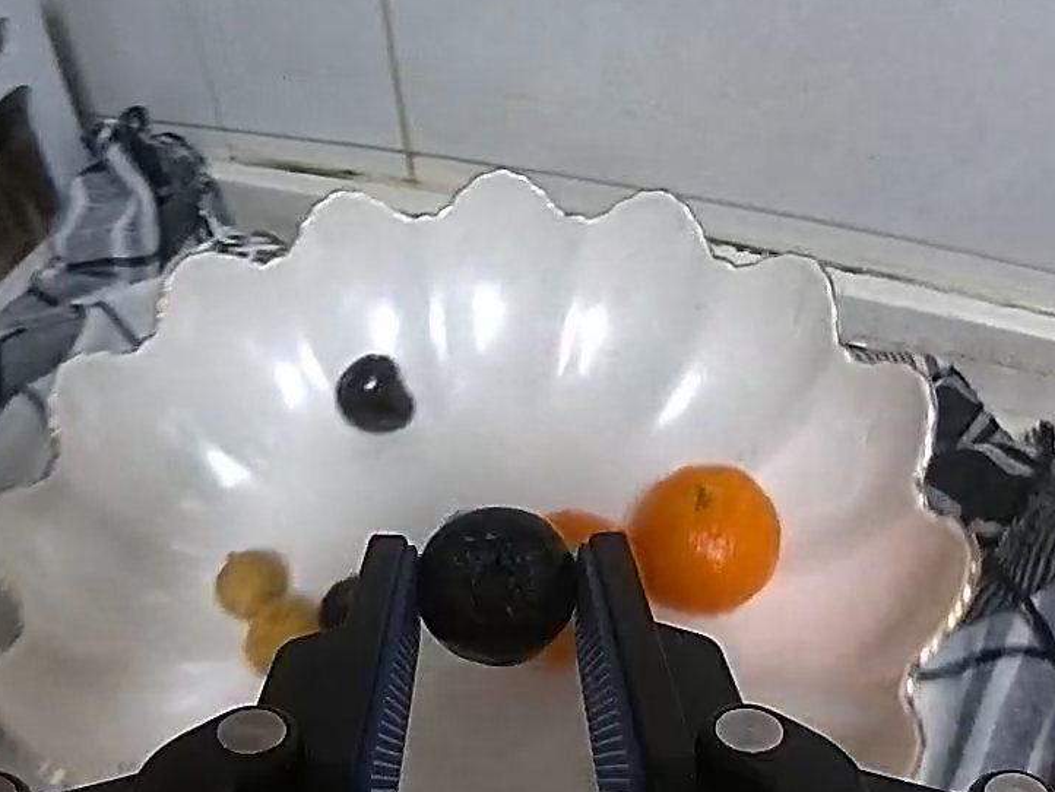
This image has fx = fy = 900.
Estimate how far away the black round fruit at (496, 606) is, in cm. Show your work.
Physical size ≈ 2.2 cm
Edge pixels: (496, 506), (496, 667)
Apparent size = 667 − 506 = 161 px
Depth = focal length × physical size / apparent size = 900 × 2.2 / 161 = 12.3 cm
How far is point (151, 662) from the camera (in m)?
0.249
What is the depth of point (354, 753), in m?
0.076
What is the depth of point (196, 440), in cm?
30.9
